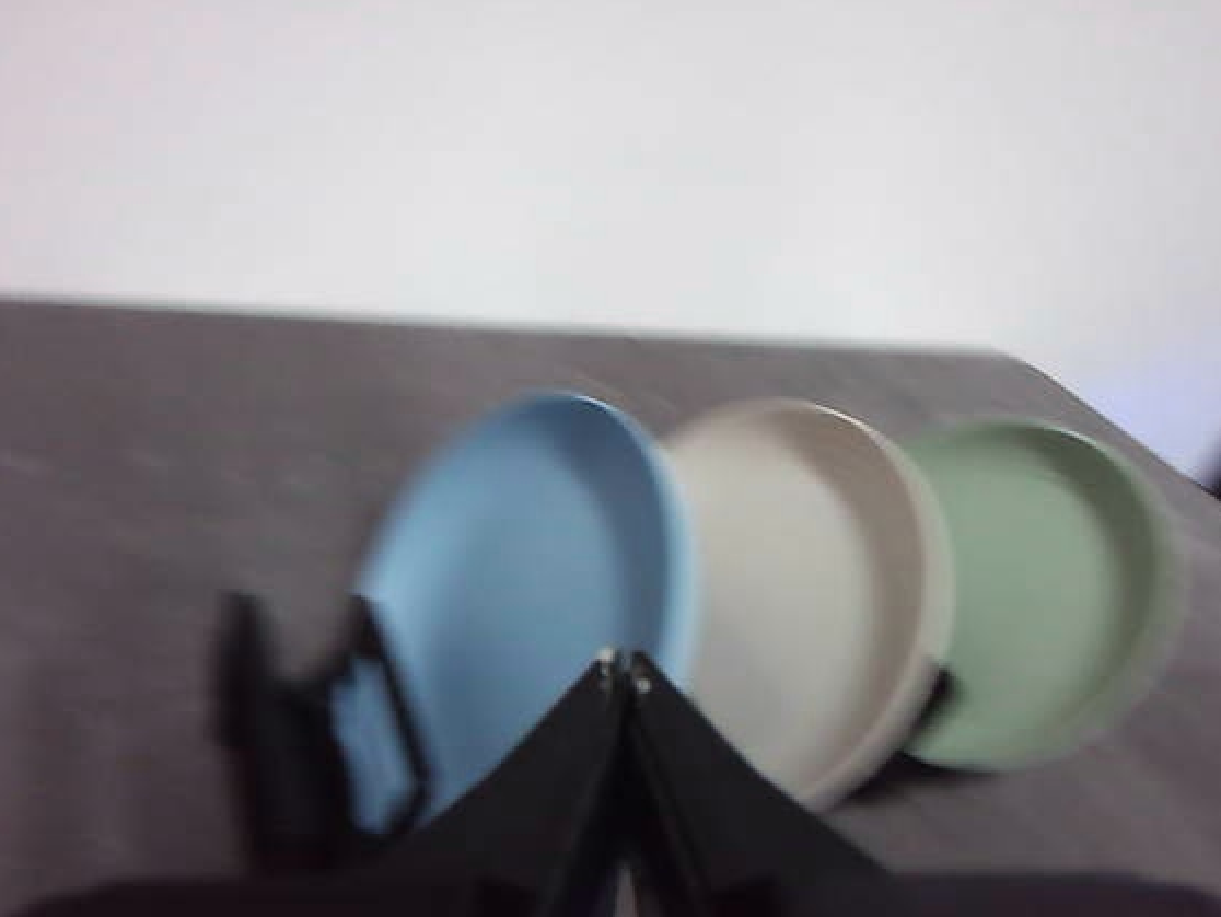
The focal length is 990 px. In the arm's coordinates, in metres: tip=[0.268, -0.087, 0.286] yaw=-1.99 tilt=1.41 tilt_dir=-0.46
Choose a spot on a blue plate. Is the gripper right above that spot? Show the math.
Blue plate: pixel (521, 570)
Where the gripper would land: below the image
Error right in the image: about 0.000 m
Error up in the image: about 0.252 m
Image right, in the arm's axes = (cos(yaw), sin(yaw)) = (cos(-1.99), sin(-1.99)) = (-0.407, -0.913)
Image up, in the arm's axes = (-sin(yaw), cos(yaw)) = (0.913, -0.407)
Move = error right * image right + error up * image up = 0.000 * (-0.407, -0.913) + 0.252 * (0.913, -0.407) = (0.230, -0.103) m
Goal = tip + move = (0.268, -0.087) + (0.230, -0.103) = (0.498, -0.190) m
Distance to move = sqrt(0.230^2 + (-0.103)^2) = 0.252 m
Lined up (within 0.02 m)? 0.252 >= 0.02, so no
